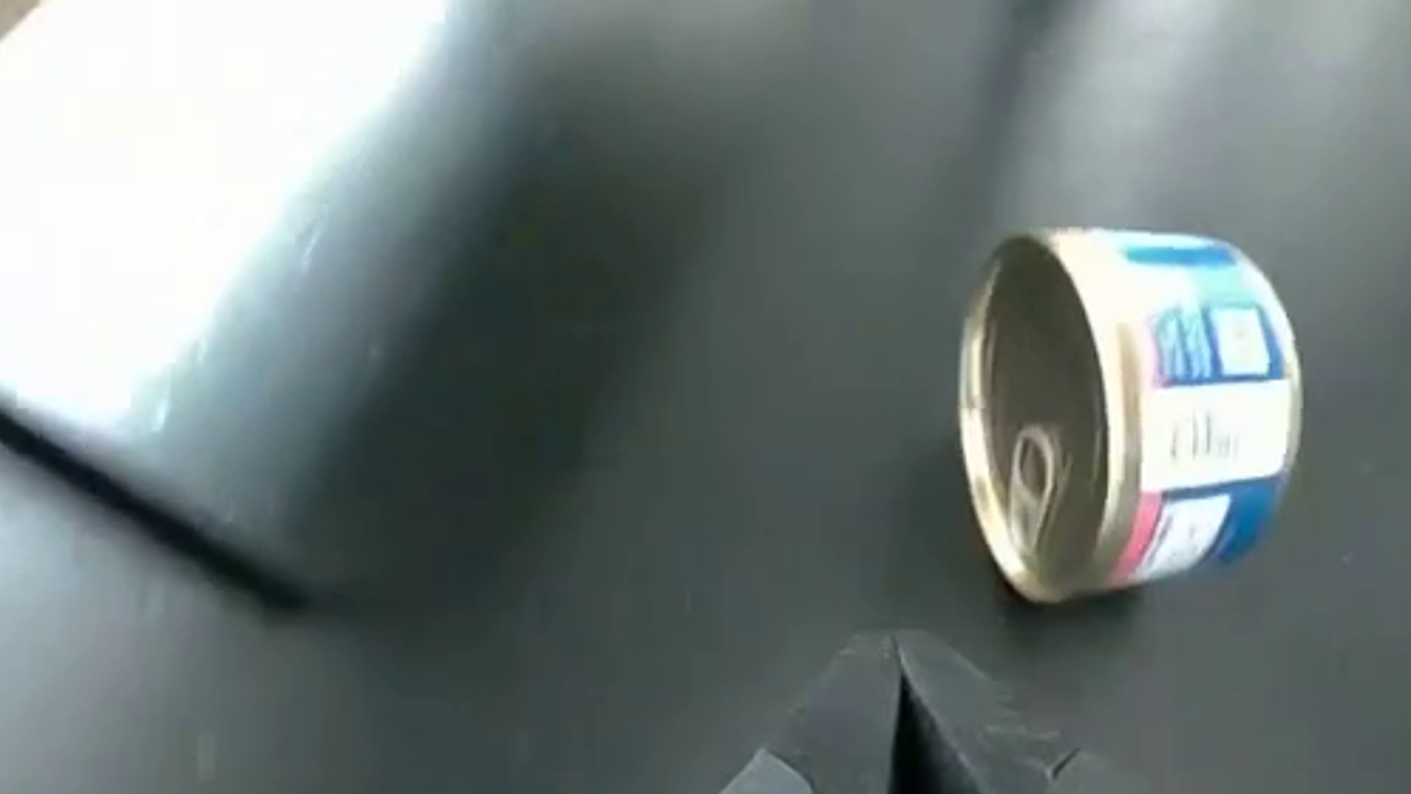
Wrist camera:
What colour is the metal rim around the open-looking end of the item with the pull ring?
The metal rim is gold.
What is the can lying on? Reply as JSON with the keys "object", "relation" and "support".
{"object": "can", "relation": "on", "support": "dark surface"}
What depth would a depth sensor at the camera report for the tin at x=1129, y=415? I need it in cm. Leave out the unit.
17.9
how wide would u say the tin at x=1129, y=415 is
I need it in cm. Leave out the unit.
8.5
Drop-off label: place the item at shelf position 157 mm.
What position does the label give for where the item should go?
The label gives a shelf position of 157 mm.
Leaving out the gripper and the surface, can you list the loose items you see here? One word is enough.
Can
